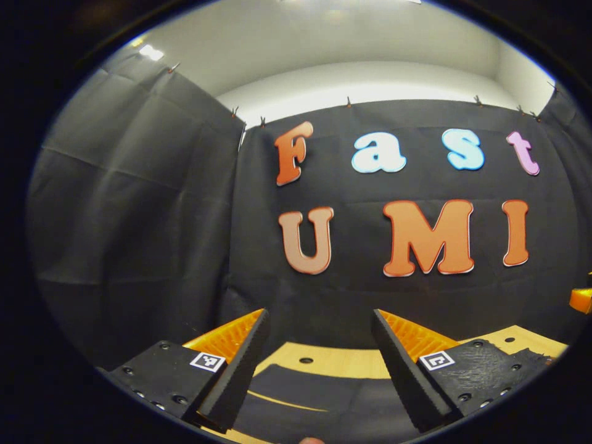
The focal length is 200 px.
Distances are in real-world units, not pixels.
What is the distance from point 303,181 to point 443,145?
0.655 metres

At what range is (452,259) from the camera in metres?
0.546

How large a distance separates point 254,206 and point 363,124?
0.695 metres

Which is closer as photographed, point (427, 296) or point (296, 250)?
point (427, 296)

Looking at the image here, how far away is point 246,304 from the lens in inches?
35.59

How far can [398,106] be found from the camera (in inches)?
27.79

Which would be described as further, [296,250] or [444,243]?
[296,250]

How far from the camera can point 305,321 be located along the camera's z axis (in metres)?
0.812

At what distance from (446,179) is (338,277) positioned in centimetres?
62.7

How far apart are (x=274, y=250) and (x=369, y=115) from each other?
2.888 feet

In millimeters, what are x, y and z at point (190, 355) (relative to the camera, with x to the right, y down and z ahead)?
(-50, 66, 59)

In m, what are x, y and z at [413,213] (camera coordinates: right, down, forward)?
(0.435, -0.041, 0.641)

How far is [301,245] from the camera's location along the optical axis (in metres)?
0.841

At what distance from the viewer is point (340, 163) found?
0.815 m

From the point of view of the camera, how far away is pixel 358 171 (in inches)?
30.28

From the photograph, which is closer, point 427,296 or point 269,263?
point 427,296

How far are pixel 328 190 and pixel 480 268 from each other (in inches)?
28.60

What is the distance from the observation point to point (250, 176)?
99.1cm

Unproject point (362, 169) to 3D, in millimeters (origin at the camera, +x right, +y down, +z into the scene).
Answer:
(273, -252, 760)

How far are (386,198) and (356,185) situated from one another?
141 mm

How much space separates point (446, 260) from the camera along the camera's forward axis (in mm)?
559
